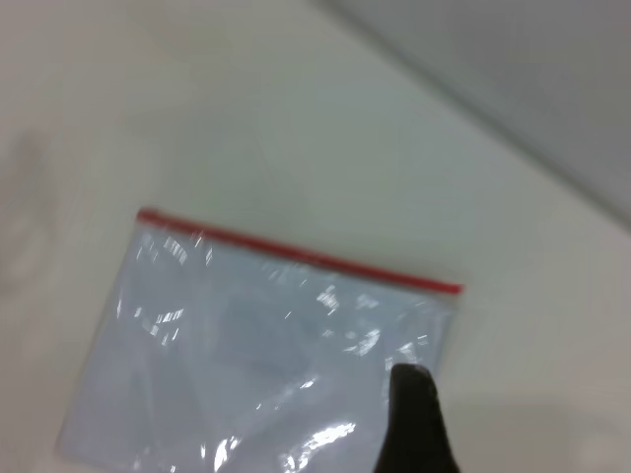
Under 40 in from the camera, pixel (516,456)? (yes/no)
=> Yes
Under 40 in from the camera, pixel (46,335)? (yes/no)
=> Yes
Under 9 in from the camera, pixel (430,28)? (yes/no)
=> No
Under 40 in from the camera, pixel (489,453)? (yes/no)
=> Yes
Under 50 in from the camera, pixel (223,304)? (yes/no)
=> Yes
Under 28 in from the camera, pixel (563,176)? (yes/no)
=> Yes
